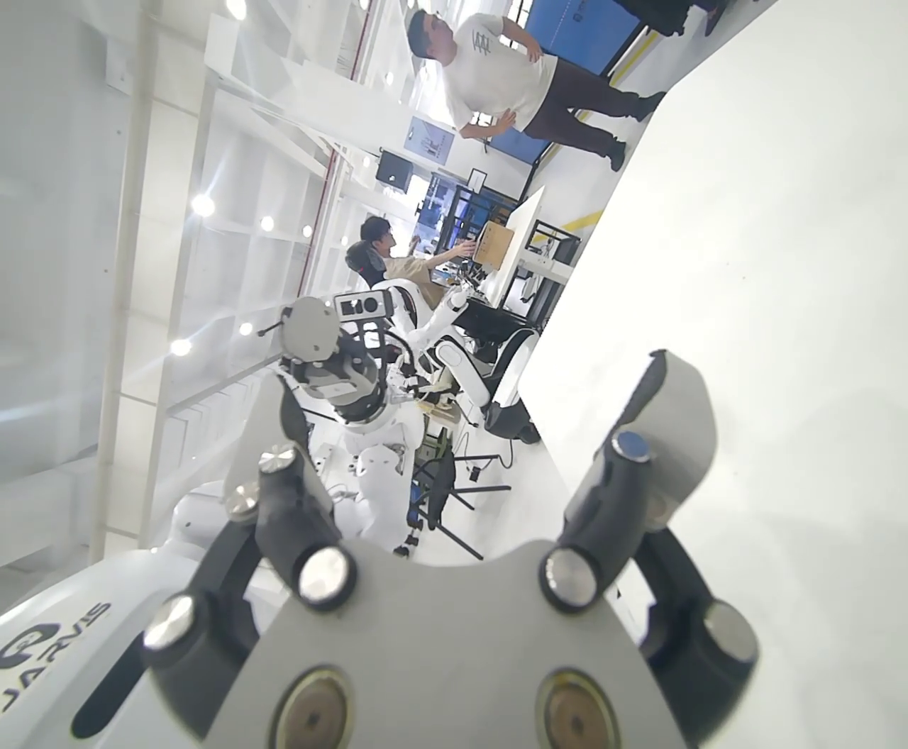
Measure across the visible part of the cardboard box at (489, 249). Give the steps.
Actual size ≈ 22.2 cm
Edge pixels: (484, 264), (500, 225)
Apparent size = sqrt((500 - 484)^2 + (264 - 225)^2) = 42 px
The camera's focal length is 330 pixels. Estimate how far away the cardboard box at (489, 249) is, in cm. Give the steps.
Depth = focal length * actual size / apparent size = 330 * 22.2 / 42 = 174.4 cm
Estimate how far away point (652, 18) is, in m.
1.695
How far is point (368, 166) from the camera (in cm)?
480.6
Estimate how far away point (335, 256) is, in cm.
516.2
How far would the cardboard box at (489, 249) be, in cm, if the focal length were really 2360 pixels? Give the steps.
Depth = focal length * actual size / apparent size = 2360 * 22.2 / 42 = 1247.4 cm
